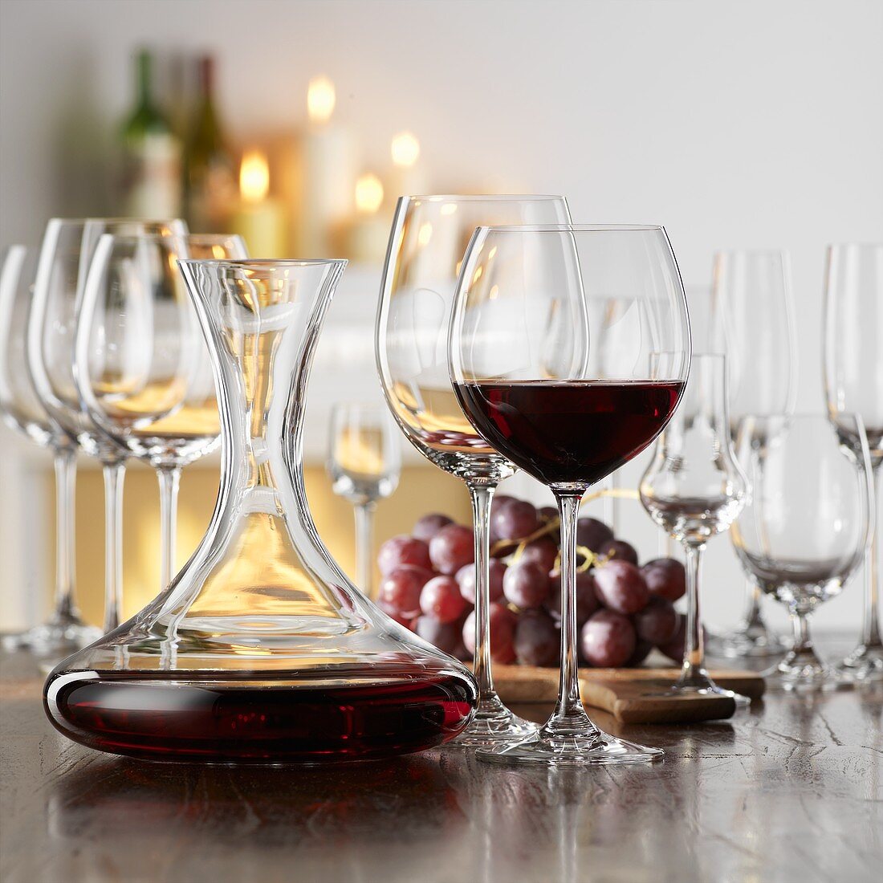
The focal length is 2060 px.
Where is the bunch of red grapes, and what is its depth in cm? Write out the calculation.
Position in the image: (533, 591)
Opposite edges: (380, 567), (681, 617)
Size in the image = √((681 − 380)² + (617 − 567)²) = 305 px
Physical size ≈ 16.2 cm
Depth = focal length × physical size ÷ size in the image = 2060 × 16.2 ÷ 305 = 109.4 cm
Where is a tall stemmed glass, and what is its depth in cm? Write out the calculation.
Position in the image: (430, 381)
Opposite edges: (434, 196), (478, 743)
Size in the image = √((478 − 434)² + (743 − 196)²) = 549 px
Physical size ≈ 24.1 cm
Depth = focal length × physical size ÷ size in the image = 2060 × 24.1 ÷ 549 = 90.4 cm
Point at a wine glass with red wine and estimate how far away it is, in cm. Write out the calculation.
Position in the image: (567, 400)
Opposite edges: (567, 224), (567, 762)
Size in the image = 762 − 224 = 538 px
Physical size ≈ 22.2 cm
Depth = focal length × physical size ÷ size in the image = 2060 × 22.2 ÷ 538 = 85.0 cm
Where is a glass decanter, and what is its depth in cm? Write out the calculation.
Position in the image: (259, 582)
Opposite edges: (259, 762), (263, 261)
Size in the image = √((263 − 259)² + (762 − 261)²) = 501 px
Physical size ≈ 20.5 cm
Depth = focal length × physical size ÷ size in the image = 2060 × 20.5 ÷ 501 = 84.3 cm
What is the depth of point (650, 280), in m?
0.840
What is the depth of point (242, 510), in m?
0.861
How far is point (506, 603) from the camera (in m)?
1.071
